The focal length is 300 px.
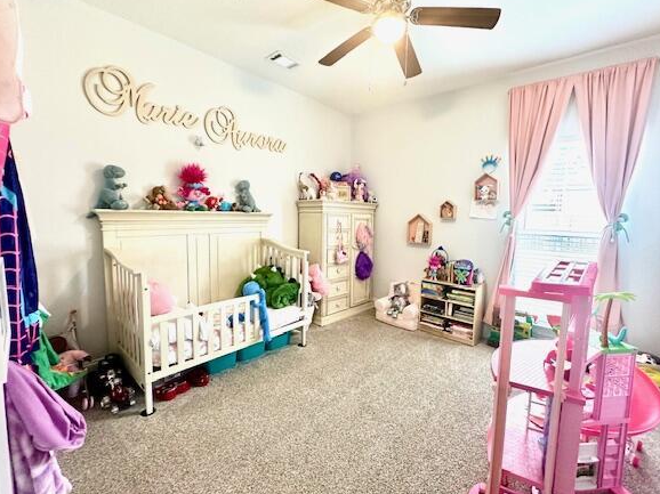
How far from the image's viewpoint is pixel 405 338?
9.68 feet

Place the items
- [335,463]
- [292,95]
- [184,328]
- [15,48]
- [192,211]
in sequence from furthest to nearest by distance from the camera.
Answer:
1. [292,95]
2. [192,211]
3. [184,328]
4. [335,463]
5. [15,48]

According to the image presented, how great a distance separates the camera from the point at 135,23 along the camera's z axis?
7.16 ft

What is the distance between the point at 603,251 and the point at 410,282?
1725 millimetres

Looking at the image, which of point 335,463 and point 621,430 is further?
point 335,463

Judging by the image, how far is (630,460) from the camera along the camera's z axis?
57.3 inches

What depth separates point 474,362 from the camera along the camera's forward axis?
97.3 inches

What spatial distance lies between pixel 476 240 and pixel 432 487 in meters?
2.25

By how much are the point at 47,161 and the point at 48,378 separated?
1317mm

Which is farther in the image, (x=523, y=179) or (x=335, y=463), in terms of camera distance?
(x=523, y=179)

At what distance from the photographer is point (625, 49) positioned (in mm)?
2114

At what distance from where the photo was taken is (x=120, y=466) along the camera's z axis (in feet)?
4.83

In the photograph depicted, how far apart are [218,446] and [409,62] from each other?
2620 mm

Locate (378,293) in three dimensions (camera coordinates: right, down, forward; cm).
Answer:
(64, 60, 386)

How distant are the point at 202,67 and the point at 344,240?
209cm

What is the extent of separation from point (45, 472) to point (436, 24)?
2388 mm

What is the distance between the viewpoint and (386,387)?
6.88 feet

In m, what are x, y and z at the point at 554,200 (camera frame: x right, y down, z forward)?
(1.98, -0.41, 2.53)

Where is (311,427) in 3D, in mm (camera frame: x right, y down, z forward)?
(-101, 1015, 1715)

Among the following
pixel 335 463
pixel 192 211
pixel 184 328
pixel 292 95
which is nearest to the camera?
pixel 335 463

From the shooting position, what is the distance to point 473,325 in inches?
110

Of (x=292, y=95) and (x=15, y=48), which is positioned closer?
(x=15, y=48)

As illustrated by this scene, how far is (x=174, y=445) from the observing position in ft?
5.22
